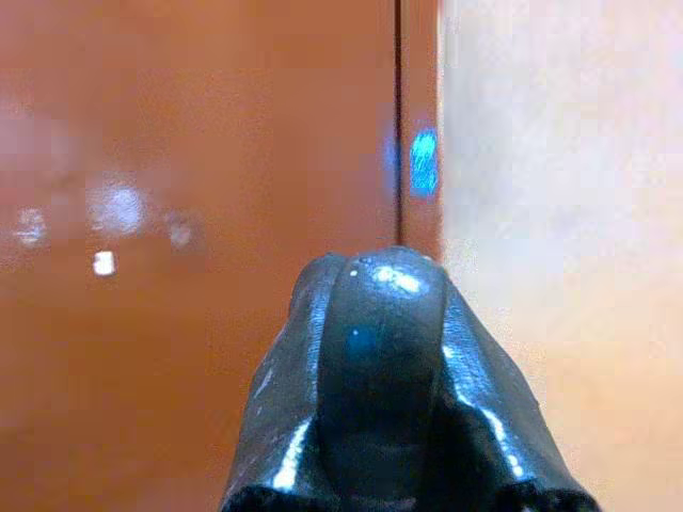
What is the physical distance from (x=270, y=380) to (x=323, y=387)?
12mm

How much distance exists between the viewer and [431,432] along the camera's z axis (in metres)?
0.06

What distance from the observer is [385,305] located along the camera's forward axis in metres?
0.06

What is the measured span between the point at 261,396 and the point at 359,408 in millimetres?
17

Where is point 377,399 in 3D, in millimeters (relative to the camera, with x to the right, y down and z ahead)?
(5, 19, 55)

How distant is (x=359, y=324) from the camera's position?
0.06 m

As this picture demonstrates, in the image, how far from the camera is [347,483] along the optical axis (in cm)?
5.7

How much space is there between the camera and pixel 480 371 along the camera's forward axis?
0.06 m

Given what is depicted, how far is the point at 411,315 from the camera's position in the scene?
58 mm

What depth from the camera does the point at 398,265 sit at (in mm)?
61

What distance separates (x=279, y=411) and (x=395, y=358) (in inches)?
0.67

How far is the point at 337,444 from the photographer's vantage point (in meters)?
0.06

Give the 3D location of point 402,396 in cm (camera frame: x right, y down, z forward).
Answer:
(0.8, 1.9, 5.6)

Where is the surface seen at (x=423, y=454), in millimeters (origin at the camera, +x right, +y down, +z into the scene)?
(11, 29, 60)

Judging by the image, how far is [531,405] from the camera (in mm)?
65
